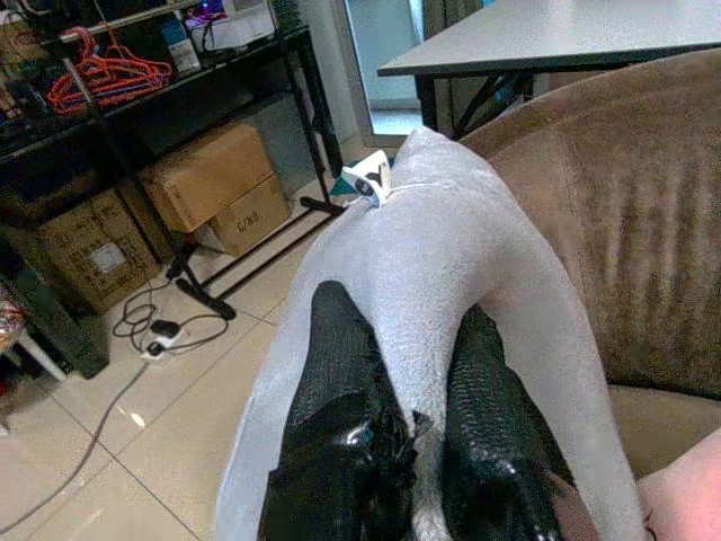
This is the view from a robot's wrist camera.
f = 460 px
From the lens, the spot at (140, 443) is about 1.16 m away.
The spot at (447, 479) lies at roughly 0.06 m from the camera.
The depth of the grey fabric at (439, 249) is 0.08 m.
